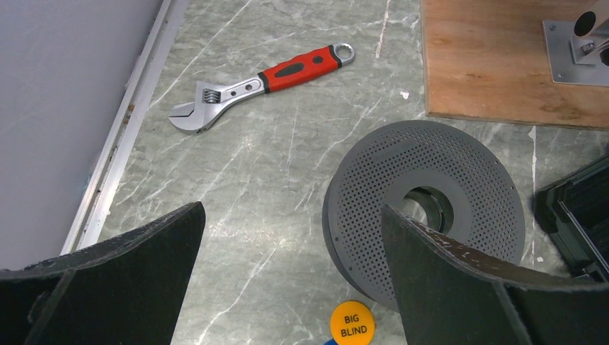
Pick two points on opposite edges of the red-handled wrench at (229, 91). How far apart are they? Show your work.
Actual span ≈ 23.1 cm
Edges: (170, 120), (332, 44)
Span in the image = √((332 - 170)² + (120 - 44)²) = 179 px
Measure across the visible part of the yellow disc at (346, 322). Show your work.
Actual span ≈ 4.8 cm
Edges: (330, 322), (374, 322)
Span in the image = 374 - 330 = 44 px
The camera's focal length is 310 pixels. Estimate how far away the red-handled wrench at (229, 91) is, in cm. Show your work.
Depth = focal length × actual span / span in the image = 310 × 23.1 / 179 = 40.0 cm
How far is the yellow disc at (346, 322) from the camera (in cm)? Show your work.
Depth = focal length × actual span / span in the image = 310 × 4.8 / 44 = 33.8 cm
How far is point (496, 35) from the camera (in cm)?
43.1
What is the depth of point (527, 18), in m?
0.440
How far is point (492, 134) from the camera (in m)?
0.406
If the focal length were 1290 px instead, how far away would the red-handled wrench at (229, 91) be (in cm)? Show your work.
Depth = focal length × actual span / span in the image = 1290 × 23.1 / 179 = 166.5 cm
